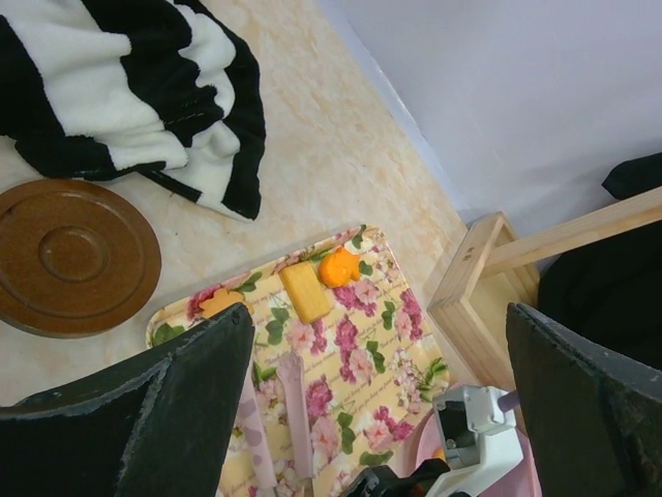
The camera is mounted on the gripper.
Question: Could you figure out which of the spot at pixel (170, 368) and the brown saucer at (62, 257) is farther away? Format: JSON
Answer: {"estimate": "brown saucer at (62, 257)"}

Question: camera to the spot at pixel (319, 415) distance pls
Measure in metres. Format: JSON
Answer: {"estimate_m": 0.399}

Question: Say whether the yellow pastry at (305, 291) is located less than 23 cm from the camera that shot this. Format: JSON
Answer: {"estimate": false}

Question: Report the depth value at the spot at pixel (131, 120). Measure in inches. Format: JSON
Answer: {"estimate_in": 13.0}

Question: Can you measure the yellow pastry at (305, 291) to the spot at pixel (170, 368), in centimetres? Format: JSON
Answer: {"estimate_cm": 33.3}

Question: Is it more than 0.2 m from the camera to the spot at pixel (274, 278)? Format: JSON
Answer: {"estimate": true}

